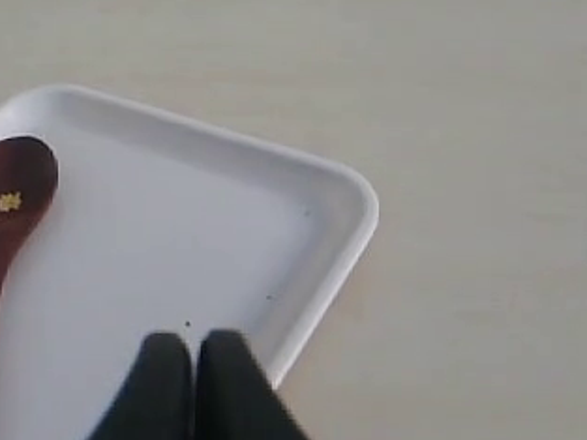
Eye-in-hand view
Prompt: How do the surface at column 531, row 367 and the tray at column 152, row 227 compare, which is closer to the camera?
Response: The surface at column 531, row 367

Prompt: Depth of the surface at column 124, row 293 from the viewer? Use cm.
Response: Roughly 36.4cm

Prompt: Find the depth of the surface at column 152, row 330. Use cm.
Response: Roughly 34.9cm

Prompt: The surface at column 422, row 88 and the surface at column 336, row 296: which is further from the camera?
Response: The surface at column 422, row 88

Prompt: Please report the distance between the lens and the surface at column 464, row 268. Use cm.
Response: Roughly 37.3cm

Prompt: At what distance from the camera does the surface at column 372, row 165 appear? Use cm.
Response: Roughly 42.5cm

